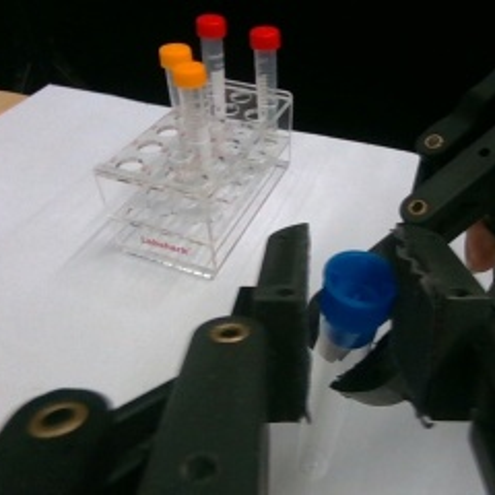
**Question:** Sweeping your eyes right to left across the picture, which one do you see second, the orange cap @ (x=188, y=73) or the blue cap @ (x=359, y=291)?
**Answer:** the orange cap

**Question:** In a horizontally flipped copy of this photo, which side would the orange cap @ (x=188, y=73) be on compared with the blue cap @ (x=359, y=291), left or right?
**Answer:** right

**Question:** A rope from the camera is just long enough to reach the orange cap @ (x=188, y=73). Would it reach the blue cap @ (x=359, y=291) too?
**Answer:** yes

